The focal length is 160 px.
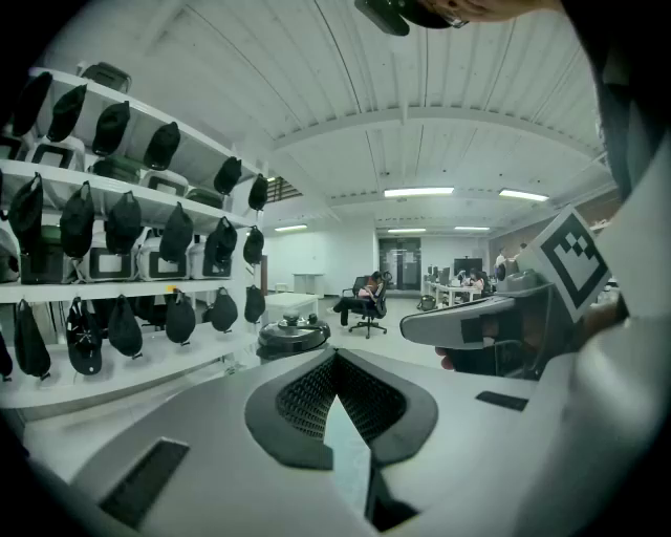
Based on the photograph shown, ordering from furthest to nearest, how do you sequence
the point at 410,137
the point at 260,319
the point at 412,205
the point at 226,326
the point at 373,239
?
the point at 373,239, the point at 412,205, the point at 410,137, the point at 260,319, the point at 226,326

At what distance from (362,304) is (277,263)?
3621mm

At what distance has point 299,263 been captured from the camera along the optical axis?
5104mm

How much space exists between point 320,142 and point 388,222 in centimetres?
354.5

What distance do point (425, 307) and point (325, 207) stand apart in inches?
153.08

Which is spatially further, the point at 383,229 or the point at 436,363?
the point at 383,229

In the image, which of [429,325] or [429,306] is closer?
[429,325]

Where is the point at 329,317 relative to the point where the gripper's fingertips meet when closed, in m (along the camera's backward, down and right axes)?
(-3.550, 1.036, -0.123)

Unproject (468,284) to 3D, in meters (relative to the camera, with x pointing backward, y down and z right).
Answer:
(-3.411, 0.351, 3.472)

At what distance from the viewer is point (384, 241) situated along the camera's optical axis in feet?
17.059

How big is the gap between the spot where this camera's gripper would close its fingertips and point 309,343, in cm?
42.4

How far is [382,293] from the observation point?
266.3cm

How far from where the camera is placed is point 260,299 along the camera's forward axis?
3.405 feet

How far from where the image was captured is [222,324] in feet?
2.607

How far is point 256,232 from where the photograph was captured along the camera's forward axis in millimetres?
1020

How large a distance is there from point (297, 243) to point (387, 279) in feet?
11.313

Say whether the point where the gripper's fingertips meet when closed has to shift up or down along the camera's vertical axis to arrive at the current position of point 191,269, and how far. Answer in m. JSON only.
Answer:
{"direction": "up", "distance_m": 0.068}

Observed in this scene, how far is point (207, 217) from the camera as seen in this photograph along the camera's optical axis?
0.788 metres

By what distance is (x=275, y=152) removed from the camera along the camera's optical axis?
183.5cm

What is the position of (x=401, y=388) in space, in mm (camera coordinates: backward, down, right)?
(-56, 50, 29)

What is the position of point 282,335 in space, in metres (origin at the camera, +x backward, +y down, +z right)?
(-0.489, 0.211, -0.171)

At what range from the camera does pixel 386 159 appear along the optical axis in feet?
7.399

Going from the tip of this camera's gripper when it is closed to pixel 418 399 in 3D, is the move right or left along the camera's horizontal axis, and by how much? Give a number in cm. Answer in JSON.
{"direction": "right", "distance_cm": 2.5}

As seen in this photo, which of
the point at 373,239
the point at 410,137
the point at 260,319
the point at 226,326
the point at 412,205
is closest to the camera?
the point at 226,326

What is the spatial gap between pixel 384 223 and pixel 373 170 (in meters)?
2.504

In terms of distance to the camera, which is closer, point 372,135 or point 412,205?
point 372,135

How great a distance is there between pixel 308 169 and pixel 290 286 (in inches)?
141.89
